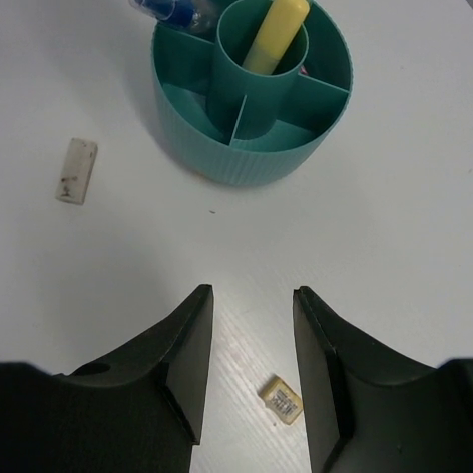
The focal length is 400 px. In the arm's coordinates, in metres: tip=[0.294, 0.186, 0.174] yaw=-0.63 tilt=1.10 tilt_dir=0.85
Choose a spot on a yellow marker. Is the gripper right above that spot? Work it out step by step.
Yellow marker: at (289, 9)
Where the gripper would land: (212, 314)
Error right in the image: about 0.031 m
Error up in the image: about 0.176 m
Image right, in the arm's axes = (cos(yaw), sin(yaw)) = (cos(-0.63), sin(-0.63)) = (0.808, -0.589)
Image up, in the arm's axes = (-sin(yaw), cos(yaw)) = (0.589, 0.808)
Move = error right * image right + error up * image up = 0.031 * (0.808, -0.589) + 0.176 * (0.589, 0.808) = (0.129, 0.124) m
Goal = tip + move = (0.294, 0.186) + (0.129, 0.124) = (0.423, 0.310) m
Length of the move = sqrt(0.129^2 + 0.124^2) = 0.179 m
Lined up (within 0.02 m)? 0.179 >= 0.02, so no
